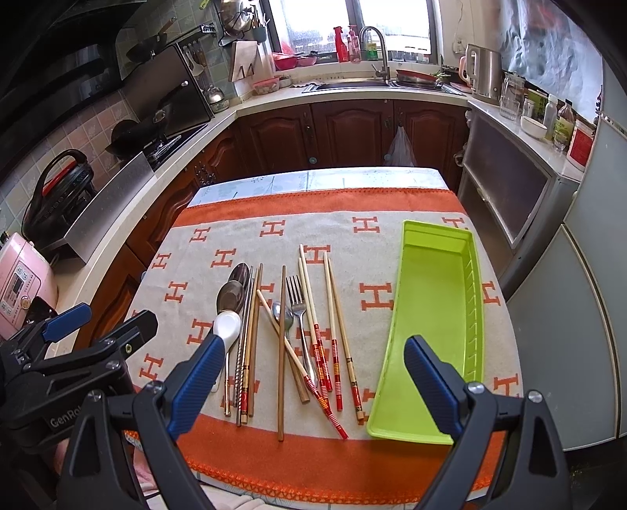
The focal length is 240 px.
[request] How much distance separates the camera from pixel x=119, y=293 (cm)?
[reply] 44.0
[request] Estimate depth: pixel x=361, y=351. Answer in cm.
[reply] 28.2
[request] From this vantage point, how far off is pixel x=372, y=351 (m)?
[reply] 0.280
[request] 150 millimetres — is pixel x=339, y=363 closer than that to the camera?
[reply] nope
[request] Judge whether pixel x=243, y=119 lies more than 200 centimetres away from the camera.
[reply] nope
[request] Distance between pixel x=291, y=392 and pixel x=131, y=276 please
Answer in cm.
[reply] 50.6
